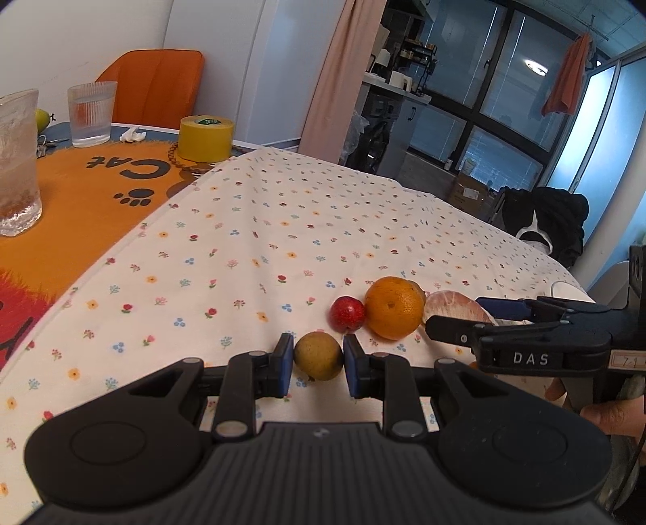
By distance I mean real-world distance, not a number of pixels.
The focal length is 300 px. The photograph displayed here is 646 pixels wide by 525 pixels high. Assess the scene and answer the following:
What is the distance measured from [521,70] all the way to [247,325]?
2.980 m

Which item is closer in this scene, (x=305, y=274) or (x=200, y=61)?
(x=305, y=274)

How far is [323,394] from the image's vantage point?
0.159m

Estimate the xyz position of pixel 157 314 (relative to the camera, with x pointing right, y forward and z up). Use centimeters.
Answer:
(-10.1, 16.5, -2.7)

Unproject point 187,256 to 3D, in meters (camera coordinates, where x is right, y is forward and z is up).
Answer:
(-0.100, 0.212, 0.010)

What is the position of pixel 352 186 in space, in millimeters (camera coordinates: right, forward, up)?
(45, 418, 120)

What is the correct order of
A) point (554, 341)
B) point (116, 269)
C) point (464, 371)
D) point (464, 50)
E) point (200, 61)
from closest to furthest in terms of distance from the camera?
point (464, 371), point (554, 341), point (116, 269), point (200, 61), point (464, 50)

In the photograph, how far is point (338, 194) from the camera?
380 millimetres

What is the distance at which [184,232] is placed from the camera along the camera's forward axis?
0.756ft

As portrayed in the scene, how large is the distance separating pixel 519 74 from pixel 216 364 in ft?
9.824

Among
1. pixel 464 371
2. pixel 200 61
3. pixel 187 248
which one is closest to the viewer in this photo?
pixel 464 371

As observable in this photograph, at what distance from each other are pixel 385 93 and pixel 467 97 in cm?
124.6

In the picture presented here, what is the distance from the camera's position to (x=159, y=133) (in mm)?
415

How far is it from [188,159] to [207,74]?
66.1 cm

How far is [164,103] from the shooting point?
73.9cm

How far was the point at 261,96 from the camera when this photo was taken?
0.783 metres

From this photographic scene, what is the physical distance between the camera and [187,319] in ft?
0.559

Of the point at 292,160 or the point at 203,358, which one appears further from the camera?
the point at 292,160

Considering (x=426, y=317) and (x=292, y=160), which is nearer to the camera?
(x=426, y=317)

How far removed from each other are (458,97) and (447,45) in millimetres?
551

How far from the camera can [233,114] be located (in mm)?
807

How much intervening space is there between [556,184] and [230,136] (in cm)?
238.9

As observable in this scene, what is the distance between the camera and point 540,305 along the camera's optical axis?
0.687ft
